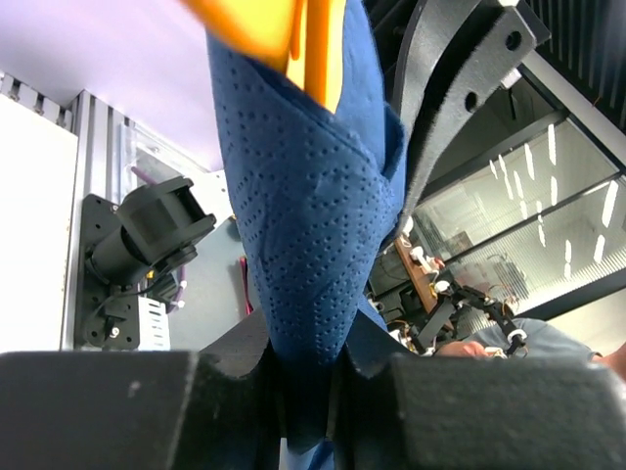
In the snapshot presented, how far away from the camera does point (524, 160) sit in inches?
152.35

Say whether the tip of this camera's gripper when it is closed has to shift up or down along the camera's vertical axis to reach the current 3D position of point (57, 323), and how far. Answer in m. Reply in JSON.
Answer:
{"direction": "down", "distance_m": 0.066}

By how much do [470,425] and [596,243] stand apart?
14.175 ft

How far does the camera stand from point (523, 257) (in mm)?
3735

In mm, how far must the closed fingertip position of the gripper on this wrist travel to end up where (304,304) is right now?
82

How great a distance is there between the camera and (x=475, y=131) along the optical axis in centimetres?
413.3

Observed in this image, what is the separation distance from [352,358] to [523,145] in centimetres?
447.5

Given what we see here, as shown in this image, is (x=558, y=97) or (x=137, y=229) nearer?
(x=137, y=229)

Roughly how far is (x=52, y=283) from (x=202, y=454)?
1.442 ft

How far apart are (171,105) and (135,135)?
0.08m

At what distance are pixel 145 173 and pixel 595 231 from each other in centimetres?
408.6

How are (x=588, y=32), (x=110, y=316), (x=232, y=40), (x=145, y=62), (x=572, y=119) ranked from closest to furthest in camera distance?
(x=232, y=40)
(x=110, y=316)
(x=145, y=62)
(x=588, y=32)
(x=572, y=119)

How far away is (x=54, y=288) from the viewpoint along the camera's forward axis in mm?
388

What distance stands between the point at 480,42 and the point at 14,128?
0.51m

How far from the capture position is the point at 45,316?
36.6cm

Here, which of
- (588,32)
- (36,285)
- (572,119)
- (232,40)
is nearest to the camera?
(232,40)

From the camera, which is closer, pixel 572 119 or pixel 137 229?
pixel 137 229

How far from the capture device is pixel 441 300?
112.3 cm

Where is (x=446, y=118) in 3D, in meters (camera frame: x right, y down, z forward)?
(0.052, -0.046, 0.149)

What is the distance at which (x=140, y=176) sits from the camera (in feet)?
1.95

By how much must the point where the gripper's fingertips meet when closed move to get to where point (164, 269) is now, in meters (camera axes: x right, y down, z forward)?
(-0.156, 0.017, 0.261)

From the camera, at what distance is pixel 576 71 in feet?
12.04

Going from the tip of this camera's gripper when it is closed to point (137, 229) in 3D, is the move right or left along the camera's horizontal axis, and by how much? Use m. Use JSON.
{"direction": "left", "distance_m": 0.171}

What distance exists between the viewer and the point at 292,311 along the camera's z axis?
69 mm

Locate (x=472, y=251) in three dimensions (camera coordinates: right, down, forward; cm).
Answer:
(162.7, 14.3, 391.9)

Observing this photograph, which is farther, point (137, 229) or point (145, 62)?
point (145, 62)

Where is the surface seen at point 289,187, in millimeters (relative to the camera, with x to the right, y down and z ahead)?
(-3, -7, 54)
